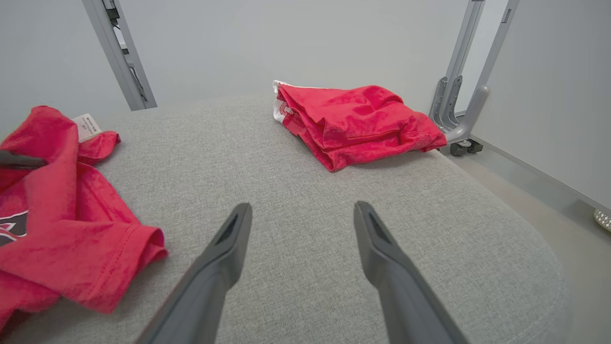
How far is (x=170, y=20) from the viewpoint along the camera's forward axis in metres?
0.506

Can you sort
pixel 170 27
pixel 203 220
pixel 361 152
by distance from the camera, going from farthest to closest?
pixel 170 27 → pixel 361 152 → pixel 203 220

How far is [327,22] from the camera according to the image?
25.42 inches

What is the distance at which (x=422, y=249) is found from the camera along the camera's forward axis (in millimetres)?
203

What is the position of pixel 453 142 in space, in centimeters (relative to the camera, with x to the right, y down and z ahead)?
(61.1, -12.0, 104.3)

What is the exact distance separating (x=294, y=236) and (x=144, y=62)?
1.843ft

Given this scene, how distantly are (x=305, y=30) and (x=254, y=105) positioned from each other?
1.131ft

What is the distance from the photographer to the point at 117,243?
0.533ft

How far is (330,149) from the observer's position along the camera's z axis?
0.269 meters

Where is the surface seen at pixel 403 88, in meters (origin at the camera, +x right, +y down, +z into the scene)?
(0.350, -0.296, 0.899)

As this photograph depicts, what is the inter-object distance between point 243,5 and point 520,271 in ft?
2.114

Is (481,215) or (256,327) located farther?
(481,215)

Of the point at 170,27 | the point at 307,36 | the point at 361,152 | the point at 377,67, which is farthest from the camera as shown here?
the point at 377,67

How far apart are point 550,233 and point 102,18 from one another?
1.320 meters

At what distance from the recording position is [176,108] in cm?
40.5

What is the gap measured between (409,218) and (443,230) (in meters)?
0.028

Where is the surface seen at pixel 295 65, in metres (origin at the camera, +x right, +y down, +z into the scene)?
(-0.027, -0.291, 0.680)

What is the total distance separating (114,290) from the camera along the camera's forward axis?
14.7 centimetres

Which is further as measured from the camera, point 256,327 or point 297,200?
point 297,200

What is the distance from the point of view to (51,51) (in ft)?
1.492

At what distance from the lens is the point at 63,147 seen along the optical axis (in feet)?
0.802

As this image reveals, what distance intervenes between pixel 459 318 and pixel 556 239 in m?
0.926
